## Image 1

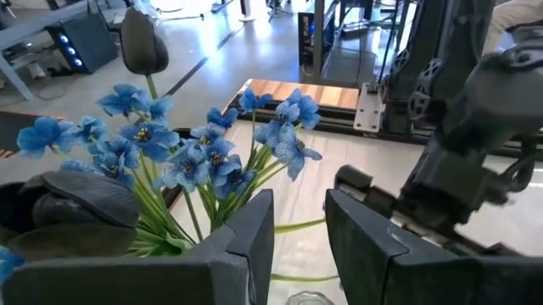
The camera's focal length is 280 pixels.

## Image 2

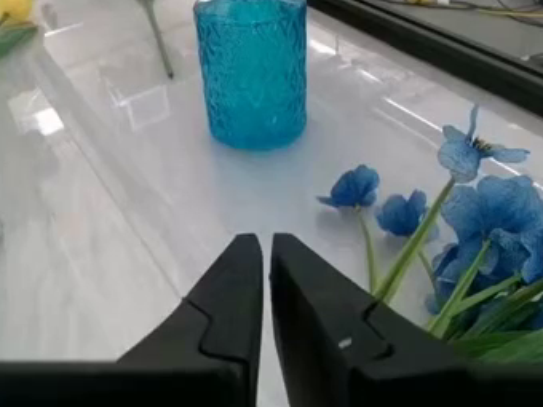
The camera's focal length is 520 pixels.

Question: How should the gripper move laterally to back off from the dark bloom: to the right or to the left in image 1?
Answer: right

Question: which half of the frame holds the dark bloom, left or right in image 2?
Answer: right

